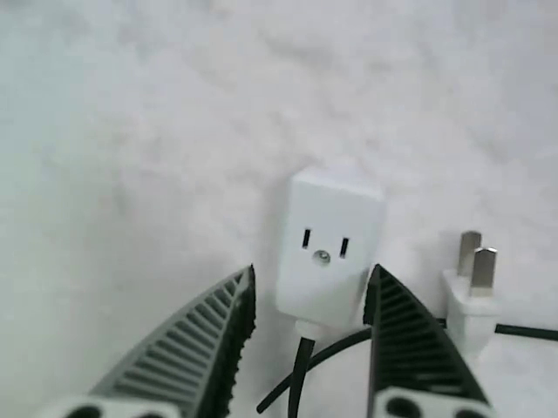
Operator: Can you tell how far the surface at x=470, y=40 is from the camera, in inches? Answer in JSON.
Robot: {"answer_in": 4.6}
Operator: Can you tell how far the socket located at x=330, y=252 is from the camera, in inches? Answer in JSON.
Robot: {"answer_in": 5.4}
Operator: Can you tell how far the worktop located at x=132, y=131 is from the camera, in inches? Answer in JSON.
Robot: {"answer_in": 5.7}
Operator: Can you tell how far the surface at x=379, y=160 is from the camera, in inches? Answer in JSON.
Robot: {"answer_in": 5.1}
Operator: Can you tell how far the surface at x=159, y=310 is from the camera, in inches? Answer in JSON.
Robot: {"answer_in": 6.5}
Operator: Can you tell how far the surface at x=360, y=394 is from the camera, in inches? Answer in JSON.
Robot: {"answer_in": 6.2}
